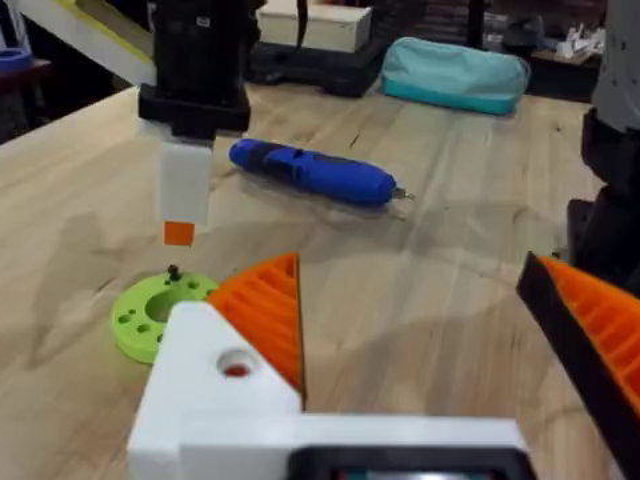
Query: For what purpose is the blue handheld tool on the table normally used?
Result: Driving screws
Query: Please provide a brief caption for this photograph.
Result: A robotic gripper operates above a wooden workbench with a few items on it.
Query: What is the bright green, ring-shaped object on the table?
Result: It is a round, flat disc with a large central opening and several smaller holes around it.
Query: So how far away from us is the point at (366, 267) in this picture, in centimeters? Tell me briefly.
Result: The point at (366, 267) sits about 45.9cm away.
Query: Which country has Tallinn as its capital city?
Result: Estonia
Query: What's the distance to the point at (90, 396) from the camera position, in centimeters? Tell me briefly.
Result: Estimated at 32.4cm.
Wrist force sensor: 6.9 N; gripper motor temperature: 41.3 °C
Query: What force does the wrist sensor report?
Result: The wrist sensor reports a force of 6.9 N.
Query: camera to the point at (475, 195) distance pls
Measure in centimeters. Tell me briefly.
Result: Its depth is about 58.5cm.
